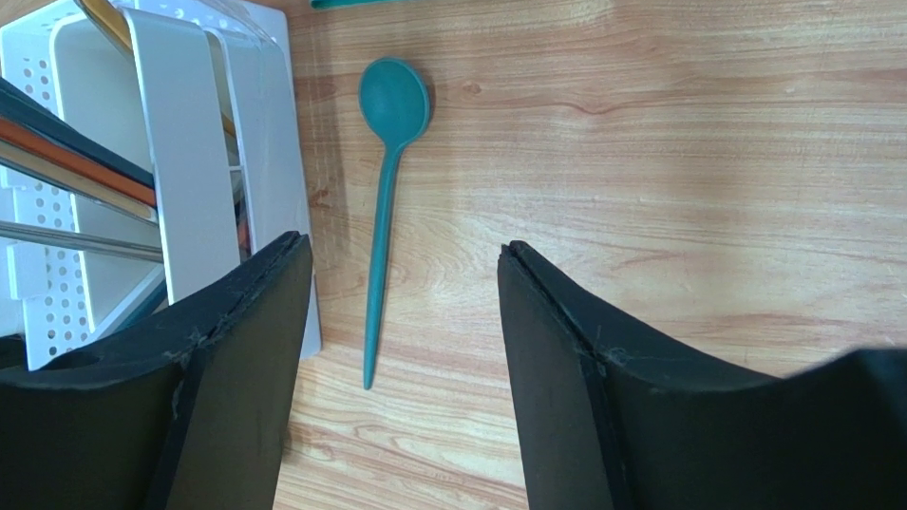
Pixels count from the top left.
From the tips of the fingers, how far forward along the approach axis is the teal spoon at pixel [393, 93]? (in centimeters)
About 14.4 cm.
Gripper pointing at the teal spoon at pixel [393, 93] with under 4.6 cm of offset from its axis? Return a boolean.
False
